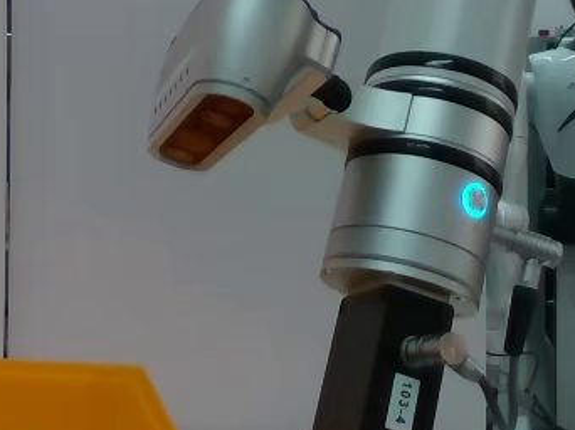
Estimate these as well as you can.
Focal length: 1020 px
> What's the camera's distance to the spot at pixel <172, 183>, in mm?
around 825 millimetres
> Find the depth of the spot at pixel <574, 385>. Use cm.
around 239 centimetres
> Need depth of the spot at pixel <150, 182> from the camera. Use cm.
around 83 centimetres
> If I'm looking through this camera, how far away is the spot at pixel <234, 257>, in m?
around 0.82 metres
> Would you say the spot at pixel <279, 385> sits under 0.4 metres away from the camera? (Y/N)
N
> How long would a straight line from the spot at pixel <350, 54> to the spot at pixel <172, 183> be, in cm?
around 18 centimetres
